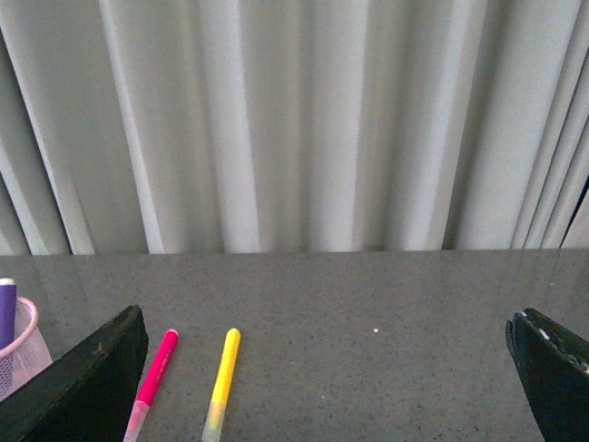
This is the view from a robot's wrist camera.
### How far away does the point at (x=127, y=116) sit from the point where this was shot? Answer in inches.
21.6 in

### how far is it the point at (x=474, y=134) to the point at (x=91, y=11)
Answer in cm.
51.6 cm

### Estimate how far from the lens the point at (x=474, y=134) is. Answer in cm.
61.0 cm

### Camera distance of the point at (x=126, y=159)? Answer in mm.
633 mm

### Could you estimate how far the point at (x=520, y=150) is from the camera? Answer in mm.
575 mm

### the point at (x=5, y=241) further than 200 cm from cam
no

